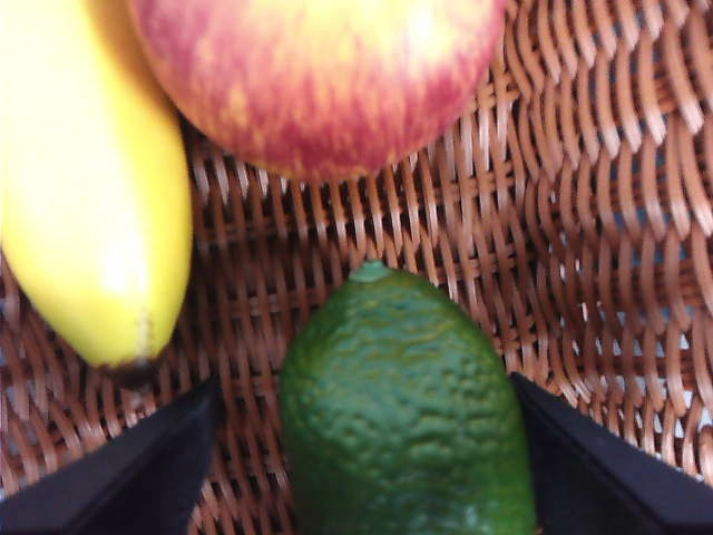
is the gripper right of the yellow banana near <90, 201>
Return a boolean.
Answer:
true
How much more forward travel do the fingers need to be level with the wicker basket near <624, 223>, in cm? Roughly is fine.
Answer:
1 cm
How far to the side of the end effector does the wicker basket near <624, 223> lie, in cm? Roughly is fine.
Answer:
6 cm to the right
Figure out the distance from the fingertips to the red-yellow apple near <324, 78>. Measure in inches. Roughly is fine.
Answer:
3 in
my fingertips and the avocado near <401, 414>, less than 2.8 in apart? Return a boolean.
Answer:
true
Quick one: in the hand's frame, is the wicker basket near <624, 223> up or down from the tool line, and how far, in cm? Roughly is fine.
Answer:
4 cm up
